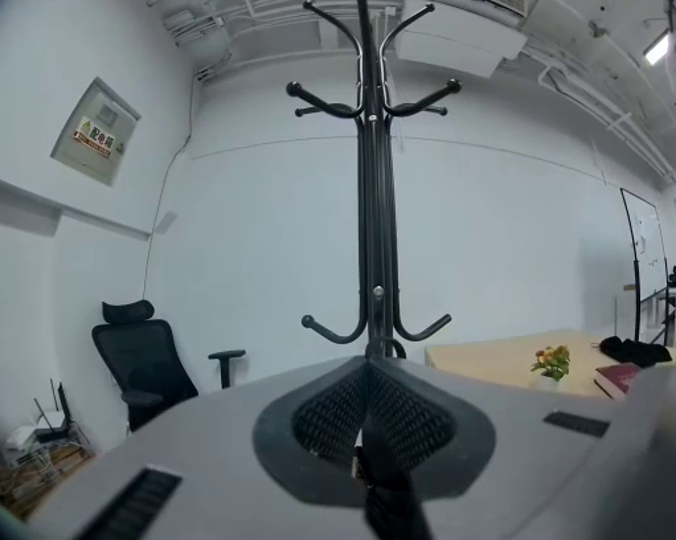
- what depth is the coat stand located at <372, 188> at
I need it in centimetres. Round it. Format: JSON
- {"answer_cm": 25}
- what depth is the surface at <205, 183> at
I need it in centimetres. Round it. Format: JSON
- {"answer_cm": 130}
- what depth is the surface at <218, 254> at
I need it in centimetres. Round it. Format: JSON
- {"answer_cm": 122}
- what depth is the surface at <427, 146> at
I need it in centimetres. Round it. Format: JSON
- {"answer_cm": 117}
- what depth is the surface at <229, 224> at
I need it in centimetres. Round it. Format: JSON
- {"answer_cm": 124}
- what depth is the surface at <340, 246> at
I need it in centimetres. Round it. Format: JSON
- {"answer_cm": 116}
